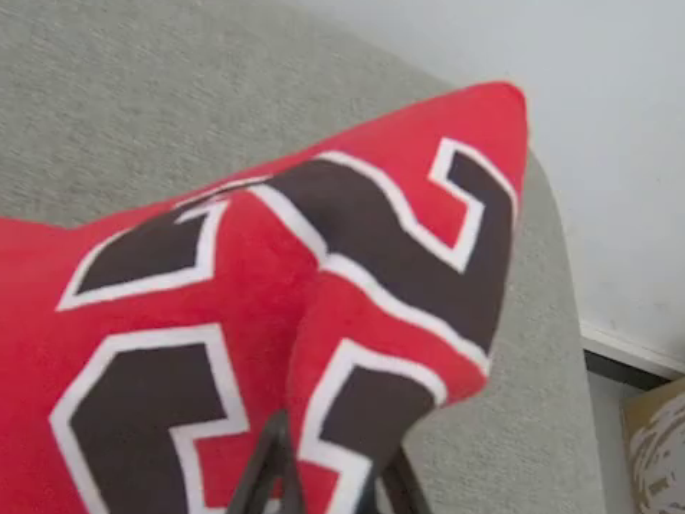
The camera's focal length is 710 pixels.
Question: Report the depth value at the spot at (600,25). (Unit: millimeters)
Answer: It's 521 millimeters away.

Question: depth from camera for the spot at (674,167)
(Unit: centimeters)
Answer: Maybe 63.1 centimeters.

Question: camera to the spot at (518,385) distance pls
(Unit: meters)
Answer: That's 0.321 meters.

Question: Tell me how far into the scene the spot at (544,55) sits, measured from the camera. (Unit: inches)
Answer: Somewhere near 21.4 inches.

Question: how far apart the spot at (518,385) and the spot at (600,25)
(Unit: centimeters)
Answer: The distance is about 31.4 centimeters.

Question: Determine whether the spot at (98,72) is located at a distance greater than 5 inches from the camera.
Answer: Yep.

